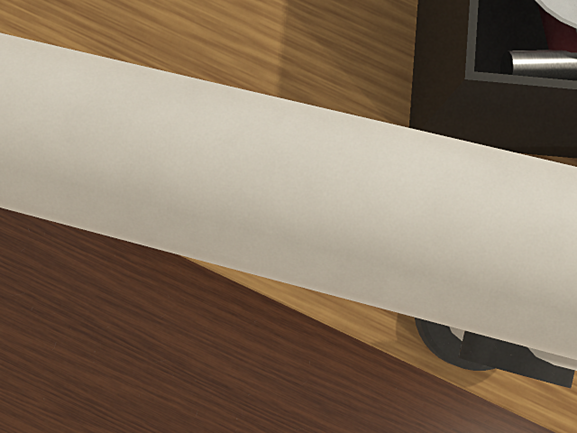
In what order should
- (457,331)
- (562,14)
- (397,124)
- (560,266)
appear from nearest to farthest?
(560,266) < (562,14) < (457,331) < (397,124)

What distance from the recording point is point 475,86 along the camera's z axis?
546 millimetres

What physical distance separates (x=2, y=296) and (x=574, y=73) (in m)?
1.14

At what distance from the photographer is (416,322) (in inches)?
28.40

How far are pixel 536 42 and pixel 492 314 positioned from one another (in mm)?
583

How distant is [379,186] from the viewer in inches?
9.42

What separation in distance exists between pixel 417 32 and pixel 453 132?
0.12 metres

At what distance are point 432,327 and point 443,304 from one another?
1.526 ft

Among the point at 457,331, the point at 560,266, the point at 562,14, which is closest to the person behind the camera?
the point at 560,266

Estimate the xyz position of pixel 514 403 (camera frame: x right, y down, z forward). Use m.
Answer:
(0.210, 0.174, 0.728)

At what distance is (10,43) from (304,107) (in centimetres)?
10.4

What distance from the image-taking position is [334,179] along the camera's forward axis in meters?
0.24

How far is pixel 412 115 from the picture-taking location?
0.74 metres

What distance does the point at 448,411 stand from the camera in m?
1.45

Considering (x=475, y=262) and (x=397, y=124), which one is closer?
(x=475, y=262)

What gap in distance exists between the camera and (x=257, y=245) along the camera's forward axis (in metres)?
0.25

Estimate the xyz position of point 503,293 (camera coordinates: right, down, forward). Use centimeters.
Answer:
(6.5, 2.3, 23.7)

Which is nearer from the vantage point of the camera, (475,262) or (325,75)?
(475,262)

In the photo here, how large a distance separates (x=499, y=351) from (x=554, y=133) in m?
0.22

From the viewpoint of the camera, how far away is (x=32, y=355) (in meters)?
1.44

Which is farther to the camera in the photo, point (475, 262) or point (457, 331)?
point (457, 331)

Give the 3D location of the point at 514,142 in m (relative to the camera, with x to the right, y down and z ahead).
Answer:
(0.205, -0.067, 0.711)

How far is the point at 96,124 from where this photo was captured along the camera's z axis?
251 mm
